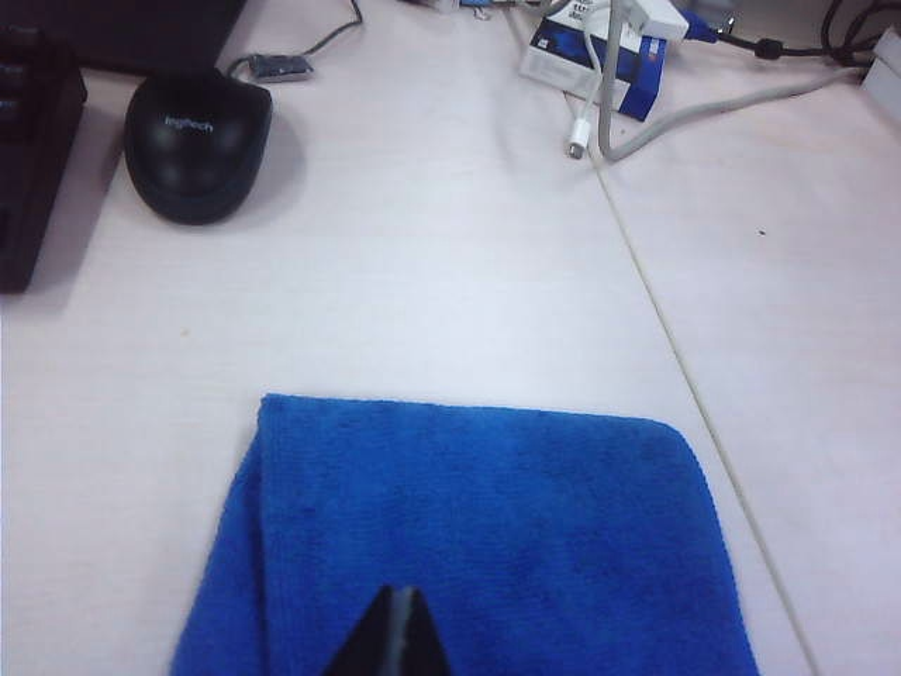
Forward gap along the tool axis between gripper tips and the black mouse? No need to be exact.

230 mm.

I need to center on the black mouse. Shift left or right?

Left.

What 3D move, in the hand's own frame, puts the fingertips on the black keyboard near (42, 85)? No need to be exact.

Left by 173 mm, up by 42 mm, forward by 227 mm.

In the gripper's frame of reference, is the black mouse up or down from the jaws' axis, and how much? No need to be exact.

Up by 23 mm.

